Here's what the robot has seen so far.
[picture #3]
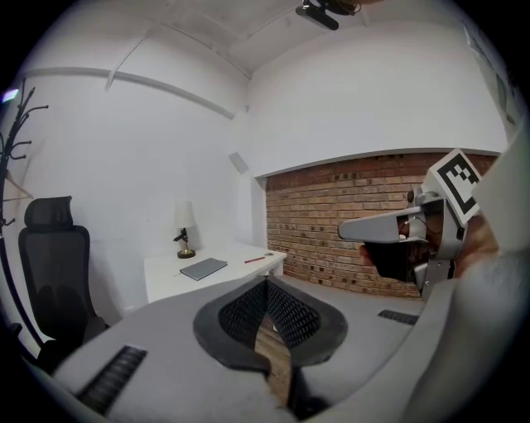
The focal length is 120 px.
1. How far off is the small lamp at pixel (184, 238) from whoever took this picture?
Roughly 803 mm
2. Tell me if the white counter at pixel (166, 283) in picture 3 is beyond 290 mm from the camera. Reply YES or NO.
YES
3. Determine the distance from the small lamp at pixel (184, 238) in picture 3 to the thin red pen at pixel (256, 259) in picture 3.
Roughly 541 mm
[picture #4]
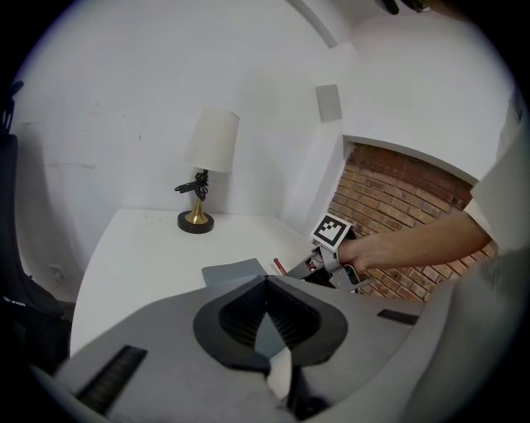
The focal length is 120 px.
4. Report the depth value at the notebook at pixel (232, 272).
Roughly 285 mm
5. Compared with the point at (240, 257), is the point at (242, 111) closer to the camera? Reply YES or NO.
NO
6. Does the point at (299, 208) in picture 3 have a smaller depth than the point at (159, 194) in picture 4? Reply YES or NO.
NO
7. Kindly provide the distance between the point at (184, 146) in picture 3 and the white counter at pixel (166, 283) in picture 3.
Roughly 1052 mm
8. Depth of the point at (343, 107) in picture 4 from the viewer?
Roughly 568 mm
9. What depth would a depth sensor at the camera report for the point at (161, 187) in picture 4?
Roughly 393 mm
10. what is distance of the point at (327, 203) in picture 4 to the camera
Roughly 886 mm
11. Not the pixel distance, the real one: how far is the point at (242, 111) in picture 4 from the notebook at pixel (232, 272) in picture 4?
Roughly 600 mm
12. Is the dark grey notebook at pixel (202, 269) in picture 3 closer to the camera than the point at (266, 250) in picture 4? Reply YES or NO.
NO
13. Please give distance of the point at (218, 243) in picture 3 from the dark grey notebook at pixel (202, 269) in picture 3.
Roughly 550 mm
